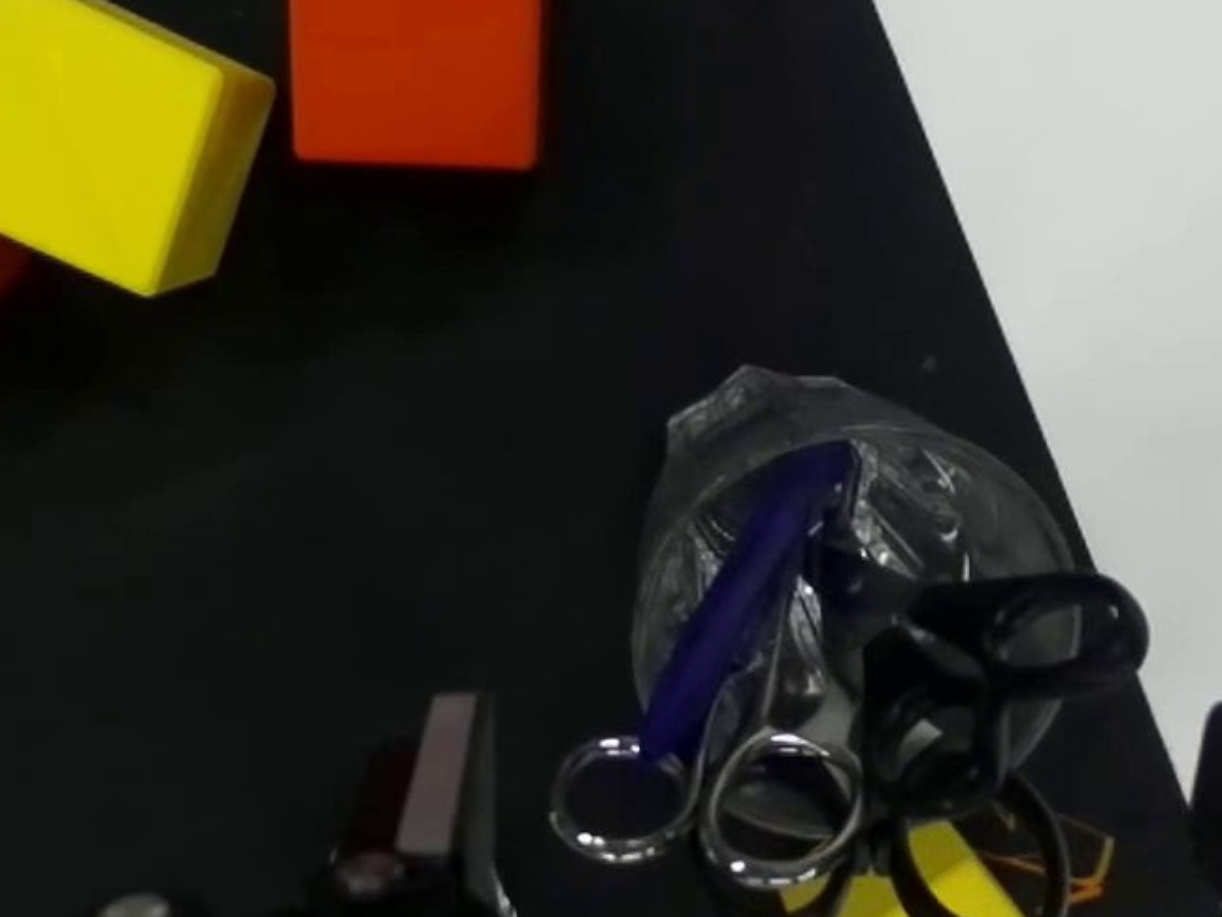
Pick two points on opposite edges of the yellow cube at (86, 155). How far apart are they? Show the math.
Actual size ≈ 5.1 cm
Edges: (46, 253), (142, 19)
Apparent size = √((142 - 46)² + (253 - 19)²) = 253 px
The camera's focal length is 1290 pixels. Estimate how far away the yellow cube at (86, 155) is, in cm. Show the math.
Depth = focal length × actual size / apparent size = 1290 × 5.1 / 253 = 26.0 cm
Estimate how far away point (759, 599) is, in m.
0.243
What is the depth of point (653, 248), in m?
0.320
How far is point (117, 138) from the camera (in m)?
0.264
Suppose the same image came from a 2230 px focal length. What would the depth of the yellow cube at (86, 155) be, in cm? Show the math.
Depth = focal length × actual size / apparent size = 2230 × 5.1 / 253 = 45.0 cm
